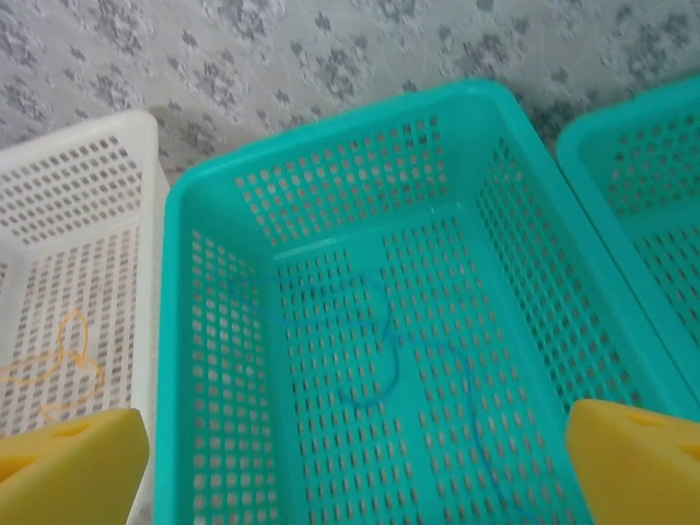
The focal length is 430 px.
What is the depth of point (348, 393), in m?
0.32
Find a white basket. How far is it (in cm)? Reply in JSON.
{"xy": [83, 188], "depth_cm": 42.6}
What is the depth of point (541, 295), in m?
0.28
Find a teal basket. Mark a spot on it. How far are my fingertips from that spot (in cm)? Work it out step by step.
Where the fingertips would meet: at (356, 424), depth ≈ 9.3 cm
Teal basket: at (397, 300), depth ≈ 35.0 cm
Forward = object depth - fingertip depth = 35.0 - 9.3 = 25.7 cm
Right of the fingertips ≈ 3.7 cm
Down from the fingertips ≈ -0.5 cm
Total distance = √(forward² + right² + down²) = √(25.7² + 3.7² + (-0.5)²) = 26.0 cm
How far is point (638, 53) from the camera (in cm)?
30.0
